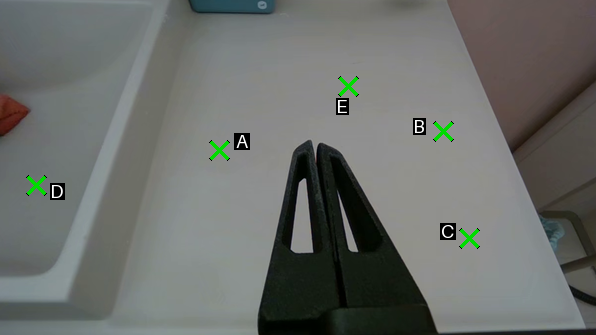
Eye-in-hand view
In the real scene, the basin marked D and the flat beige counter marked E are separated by 37.9 centimeters, point to point.
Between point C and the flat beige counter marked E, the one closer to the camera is point C.
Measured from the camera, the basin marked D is 35.1 centimeters away.
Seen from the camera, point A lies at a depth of 33.8 centimeters.
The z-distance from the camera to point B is 35.8 centimeters.
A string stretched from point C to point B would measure 12.5 centimeters.
